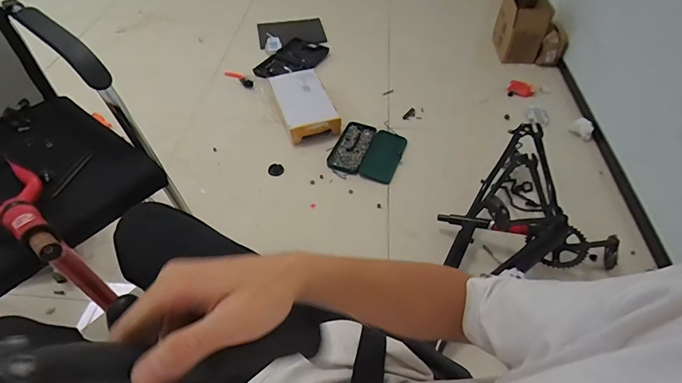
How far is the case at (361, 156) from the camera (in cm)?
145.5
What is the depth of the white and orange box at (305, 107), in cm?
153.5
